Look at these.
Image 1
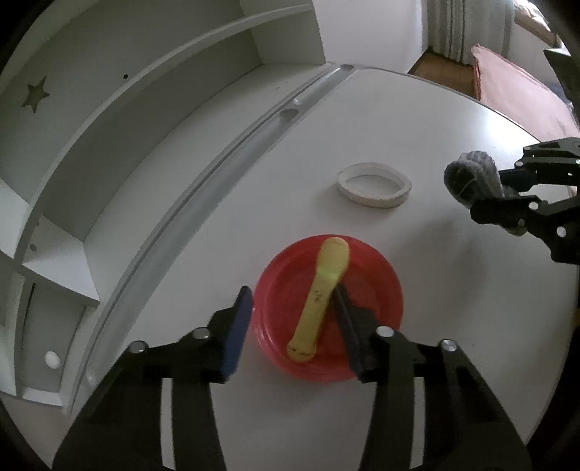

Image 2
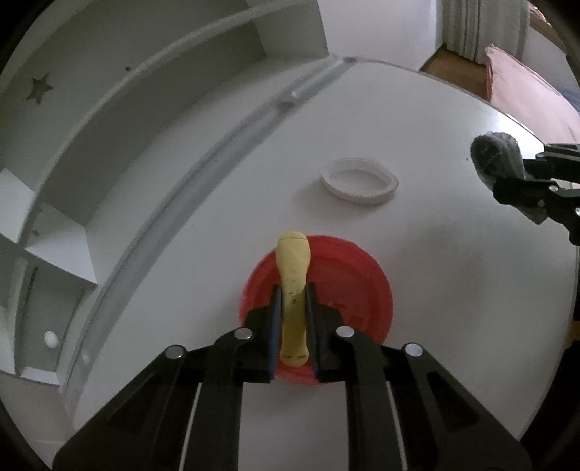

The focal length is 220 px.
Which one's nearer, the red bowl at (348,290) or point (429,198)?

the red bowl at (348,290)

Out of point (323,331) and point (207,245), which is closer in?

point (323,331)

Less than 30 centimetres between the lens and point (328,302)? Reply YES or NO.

YES

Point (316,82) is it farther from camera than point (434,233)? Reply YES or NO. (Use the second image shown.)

YES

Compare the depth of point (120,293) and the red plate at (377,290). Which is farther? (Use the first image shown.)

point (120,293)

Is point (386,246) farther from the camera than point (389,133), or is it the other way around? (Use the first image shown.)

point (389,133)

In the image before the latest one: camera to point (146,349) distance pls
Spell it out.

seven centimetres

